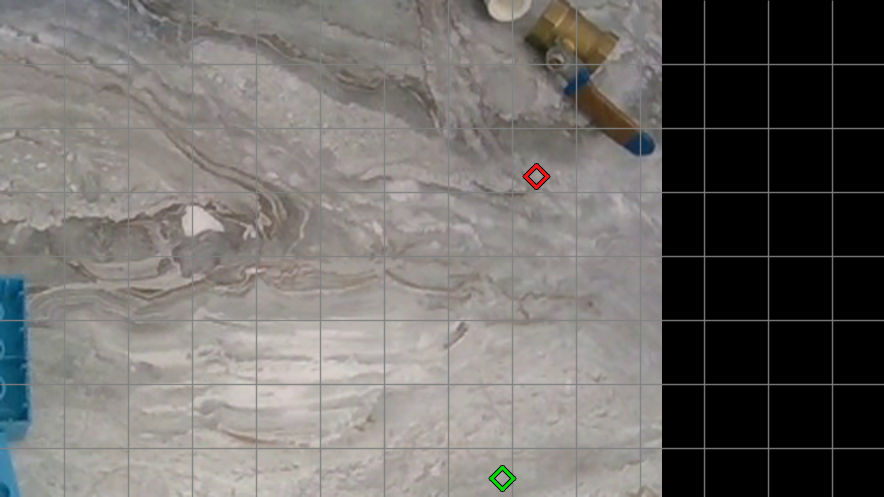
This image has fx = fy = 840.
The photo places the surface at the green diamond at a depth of 0.421 m.
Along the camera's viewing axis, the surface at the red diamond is 0.556 m out.
